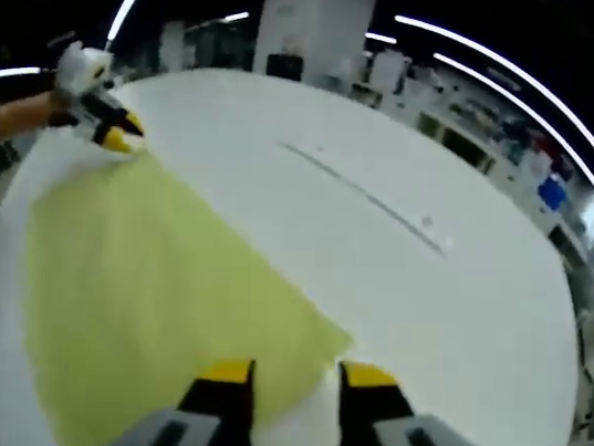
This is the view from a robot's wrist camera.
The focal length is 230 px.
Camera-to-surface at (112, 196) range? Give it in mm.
207

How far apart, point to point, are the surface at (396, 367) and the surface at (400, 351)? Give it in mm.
13

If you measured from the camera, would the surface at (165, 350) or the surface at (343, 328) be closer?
surface at (165, 350)

